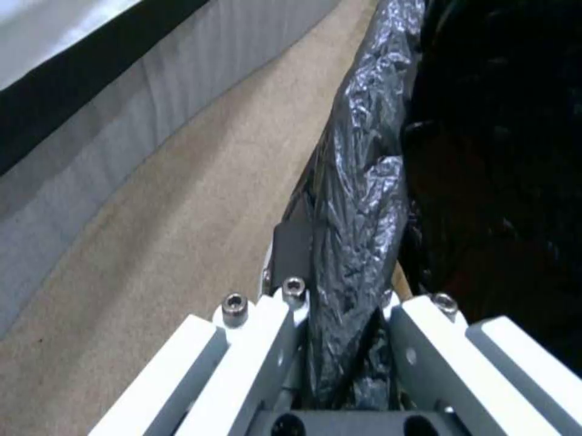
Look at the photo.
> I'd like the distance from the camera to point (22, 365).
about 37.2 centimeters
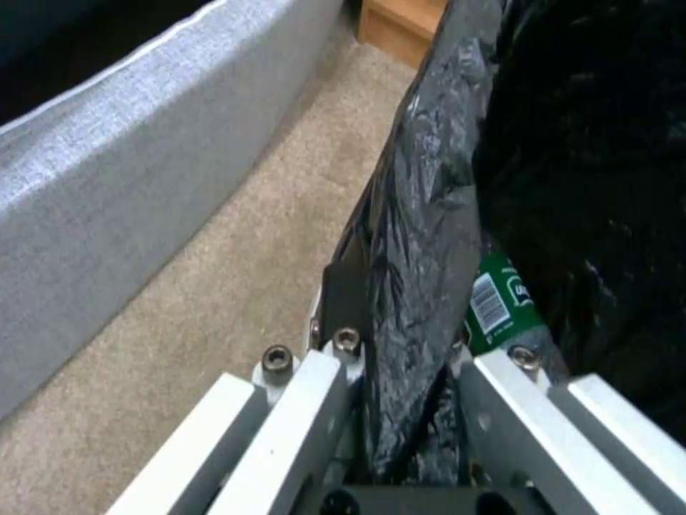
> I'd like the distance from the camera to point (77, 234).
about 28.5 centimeters
